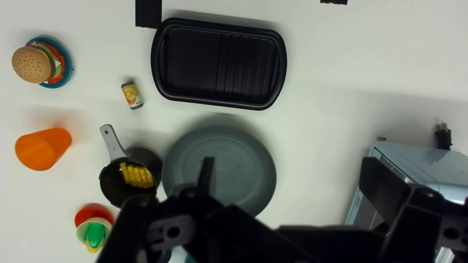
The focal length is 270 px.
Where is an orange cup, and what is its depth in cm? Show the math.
Position in the image: (33, 147)
Endpoints: (39, 131), (49, 167)
Size in the image = √((49 − 39)² + (167 − 131)²) = 37 px
Actual size ≈ 7.8 cm
Distance = focal length × actual size ÷ size in the image = 270 × 7.8 ÷ 37 = 56.9 cm
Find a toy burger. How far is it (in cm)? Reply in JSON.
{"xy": [41, 62], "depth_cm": 48.1}
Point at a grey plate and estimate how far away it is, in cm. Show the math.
Position in the image: (244, 163)
Endpoints: (168, 153), (276, 179)
Size in the image = √((276 − 168)² + (179 − 153)²) = 111 px
Actual size ≈ 23.7 cm
Distance = focal length × actual size ÷ size in the image = 270 × 23.7 ÷ 111 = 57.6 cm
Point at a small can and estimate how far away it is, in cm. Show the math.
Position in the image: (129, 87)
Endpoints: (127, 82), (137, 108)
Size in the image = √((137 − 127)² + (108 − 82)²) = 28 px
Actual size ≈ 5.3 cm
Distance = focal length × actual size ÷ size in the image = 270 × 5.3 ÷ 28 = 51.1 cm
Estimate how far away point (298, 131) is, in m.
0.577
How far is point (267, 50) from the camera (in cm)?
51.3
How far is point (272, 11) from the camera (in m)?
0.497
